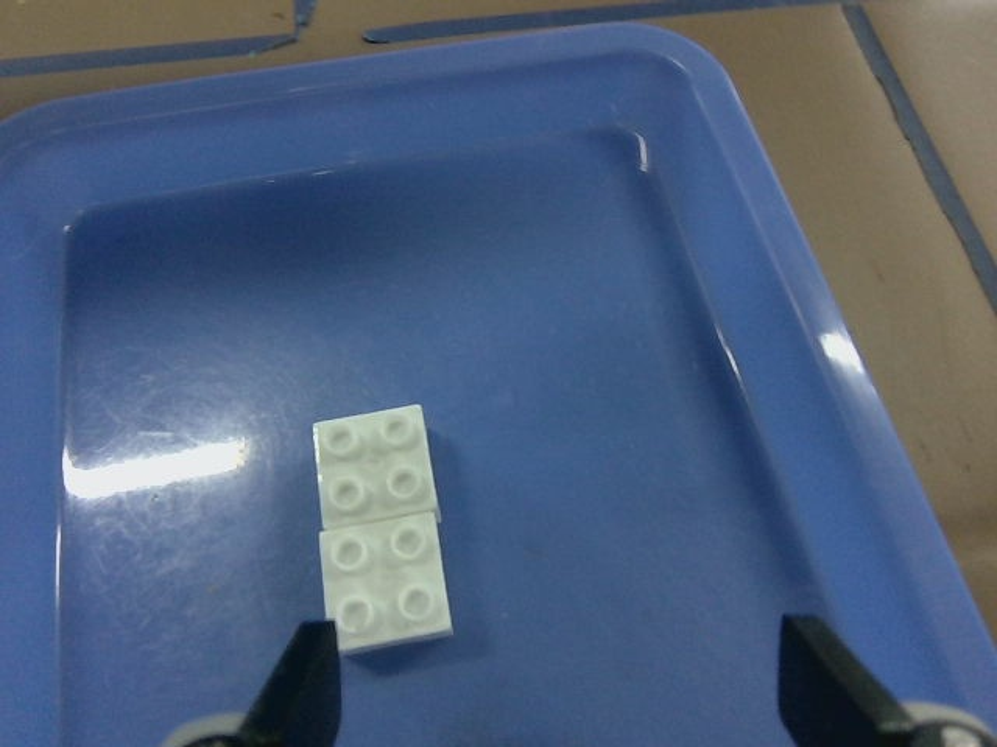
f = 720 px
Operator: Along the hand's own axes, what displacement gets it to the blue tray @ column 531, row 237? I need it in cm. A rough figure will do. Say it as you would aloud.
Robot: left by zero centimetres, then up by ten centimetres, then forward by eleven centimetres
